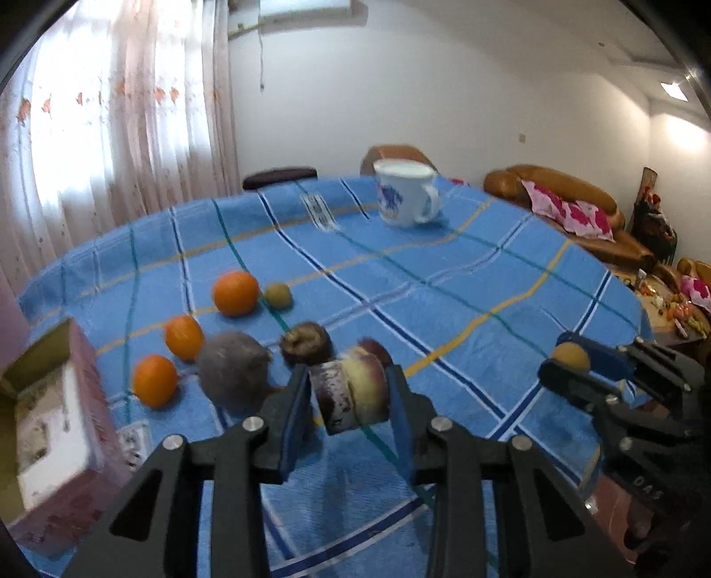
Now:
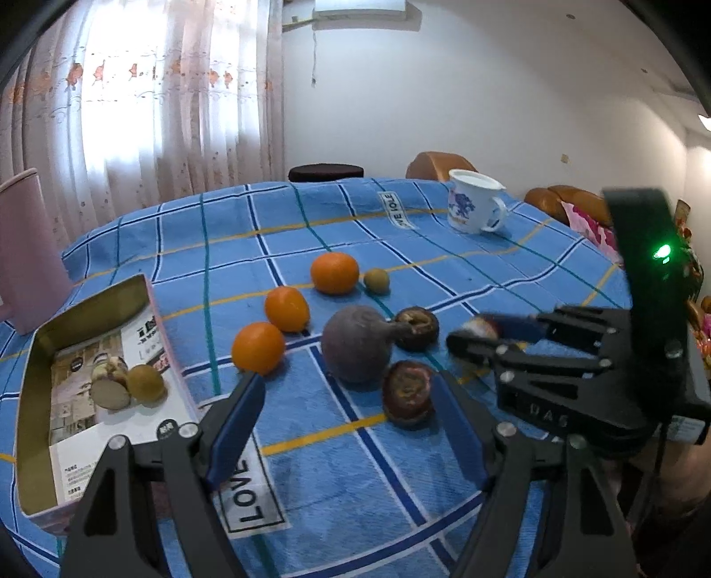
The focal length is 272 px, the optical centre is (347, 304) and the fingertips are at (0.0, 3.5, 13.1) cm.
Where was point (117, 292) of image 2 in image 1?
[47, 340]
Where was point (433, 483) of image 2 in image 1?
[305, 519]
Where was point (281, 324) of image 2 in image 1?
[179, 353]
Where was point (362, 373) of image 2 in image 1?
[235, 402]
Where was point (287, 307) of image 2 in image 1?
[180, 338]
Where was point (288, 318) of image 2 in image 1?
[183, 347]
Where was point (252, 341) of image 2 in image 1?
[146, 375]
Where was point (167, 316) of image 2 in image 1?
[98, 351]
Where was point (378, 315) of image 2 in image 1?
[246, 341]
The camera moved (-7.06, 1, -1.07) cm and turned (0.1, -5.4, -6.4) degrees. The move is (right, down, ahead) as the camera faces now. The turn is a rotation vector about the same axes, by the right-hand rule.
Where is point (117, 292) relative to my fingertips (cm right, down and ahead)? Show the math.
In image 1: (47, 340)
Lens distortion: too large to triangulate
Depth by eye ≈ 19.2 cm
Right of the camera ≈ -22.3 cm
Down from the camera ≈ -1.1 cm
Offset = (right, down, depth) − fingertips = (-22.3, -1.1, 19.2) − (0.0, 3.5, 13.1) = (-22.3, -4.6, 6.1) cm
Is that point where the fingertips would close? no
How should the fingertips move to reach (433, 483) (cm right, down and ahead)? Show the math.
In image 1: (305, 519)
Lens distortion: too large to triangulate
Depth by eye ≈ 11.9 cm
Right of the camera ≈ 4.7 cm
Down from the camera ≈ 9.8 cm
Offset = (right, down, depth) − fingertips = (4.7, 9.8, 11.9) − (0.0, 3.5, 13.1) = (4.7, 6.3, -1.2) cm
Is that point where the fingertips would close? no
